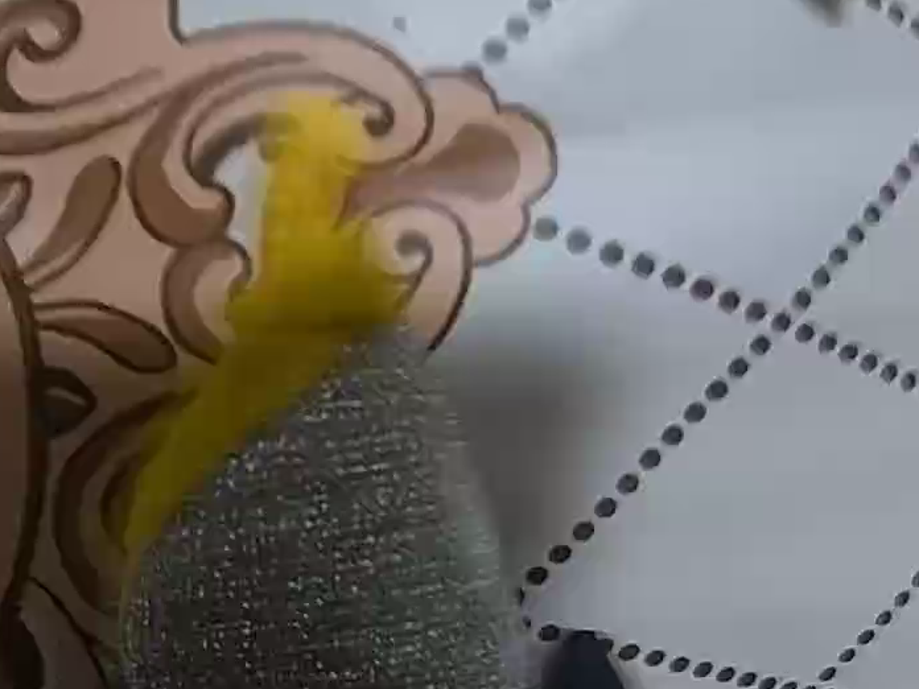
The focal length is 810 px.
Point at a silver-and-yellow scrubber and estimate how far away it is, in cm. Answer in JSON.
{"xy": [358, 651], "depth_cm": 9.0}
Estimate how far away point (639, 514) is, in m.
0.126
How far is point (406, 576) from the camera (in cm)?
9.1
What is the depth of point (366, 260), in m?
0.115
